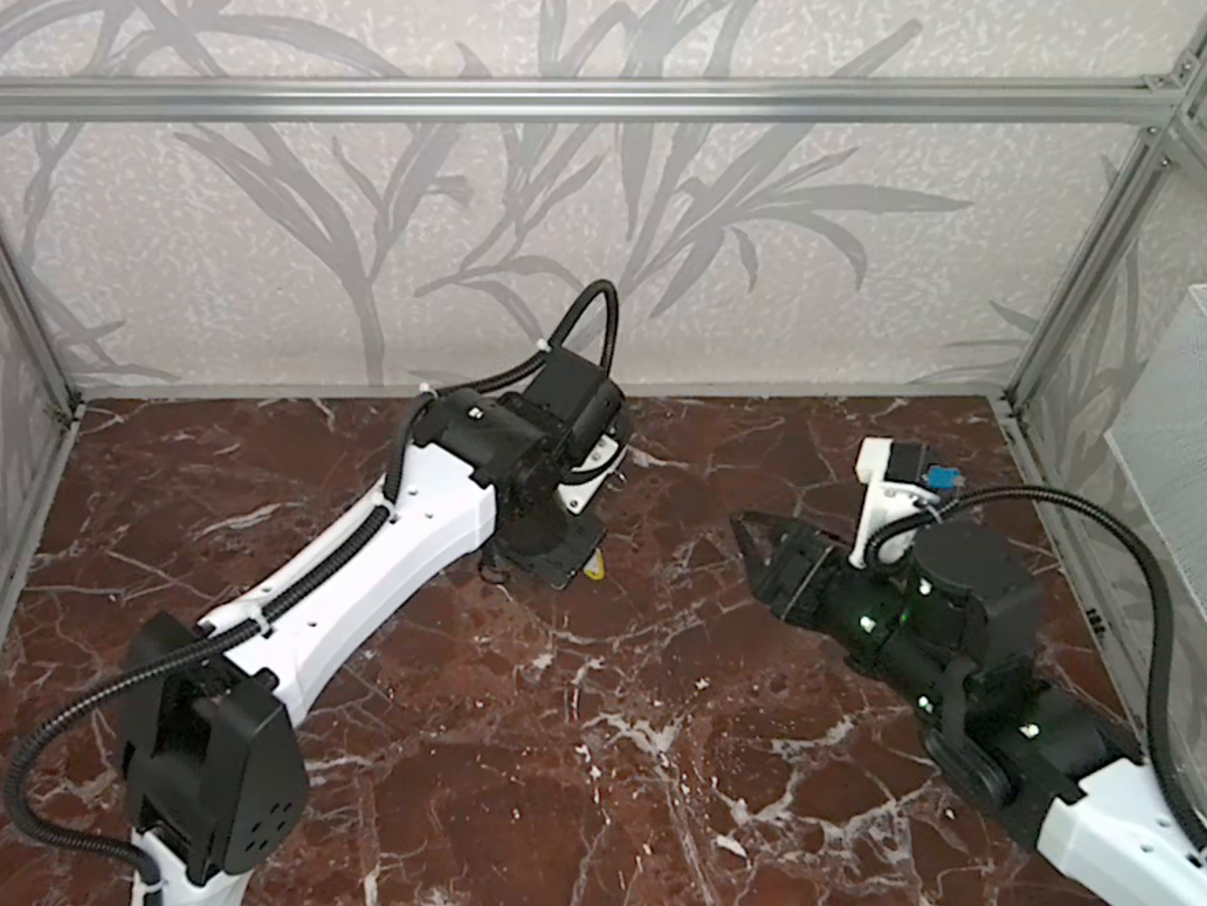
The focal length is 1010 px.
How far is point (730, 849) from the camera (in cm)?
88.7
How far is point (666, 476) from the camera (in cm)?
116.4
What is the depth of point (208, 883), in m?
0.549
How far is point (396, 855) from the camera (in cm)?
88.3
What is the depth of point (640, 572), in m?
1.079
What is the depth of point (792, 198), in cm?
108.2
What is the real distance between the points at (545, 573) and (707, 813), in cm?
30.7
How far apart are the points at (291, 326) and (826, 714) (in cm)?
73.7
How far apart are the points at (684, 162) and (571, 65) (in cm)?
16.5
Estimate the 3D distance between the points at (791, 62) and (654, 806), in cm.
71.2
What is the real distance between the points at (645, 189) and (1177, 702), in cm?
75.1
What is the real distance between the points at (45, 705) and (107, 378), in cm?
44.6
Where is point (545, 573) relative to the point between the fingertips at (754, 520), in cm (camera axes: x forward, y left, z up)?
0.2, 15.9, -4.1
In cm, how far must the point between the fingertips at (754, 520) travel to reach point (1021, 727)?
25.1
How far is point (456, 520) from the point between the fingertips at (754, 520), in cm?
28.6
